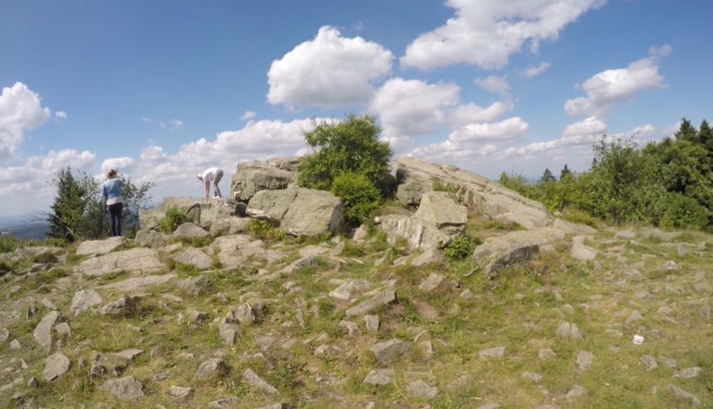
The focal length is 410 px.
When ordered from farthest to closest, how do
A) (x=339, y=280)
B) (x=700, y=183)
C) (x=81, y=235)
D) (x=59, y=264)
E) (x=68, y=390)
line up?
(x=700, y=183), (x=81, y=235), (x=59, y=264), (x=339, y=280), (x=68, y=390)

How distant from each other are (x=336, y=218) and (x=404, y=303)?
6.64m

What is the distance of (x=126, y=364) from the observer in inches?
309

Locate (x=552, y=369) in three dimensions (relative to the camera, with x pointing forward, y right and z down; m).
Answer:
(7.20, 3.41, 2.87)

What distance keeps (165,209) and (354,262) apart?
9.89 metres

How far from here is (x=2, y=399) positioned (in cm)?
709

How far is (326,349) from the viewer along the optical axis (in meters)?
8.16

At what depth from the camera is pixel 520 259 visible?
11.4 meters

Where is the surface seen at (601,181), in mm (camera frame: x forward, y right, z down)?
(23438, 13853, -1318)

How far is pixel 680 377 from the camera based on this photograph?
6609 mm

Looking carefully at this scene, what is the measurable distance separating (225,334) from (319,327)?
1958mm

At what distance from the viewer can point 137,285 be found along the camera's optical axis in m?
12.1

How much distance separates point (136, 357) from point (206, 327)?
1.49 meters

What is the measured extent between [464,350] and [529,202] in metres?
14.1

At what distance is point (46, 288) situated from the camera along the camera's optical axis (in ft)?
40.6

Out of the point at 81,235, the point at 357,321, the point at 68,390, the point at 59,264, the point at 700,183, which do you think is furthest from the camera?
the point at 700,183

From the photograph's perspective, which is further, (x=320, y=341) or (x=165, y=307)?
(x=165, y=307)

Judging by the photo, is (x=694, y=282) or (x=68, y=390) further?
(x=694, y=282)

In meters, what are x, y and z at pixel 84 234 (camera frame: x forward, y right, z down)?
(21.25, -13.97, 1.54)

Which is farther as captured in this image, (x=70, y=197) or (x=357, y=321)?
(x=70, y=197)

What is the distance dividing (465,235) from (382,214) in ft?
12.5

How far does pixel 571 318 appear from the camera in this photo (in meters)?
8.96

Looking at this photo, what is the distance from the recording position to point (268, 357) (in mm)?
7848
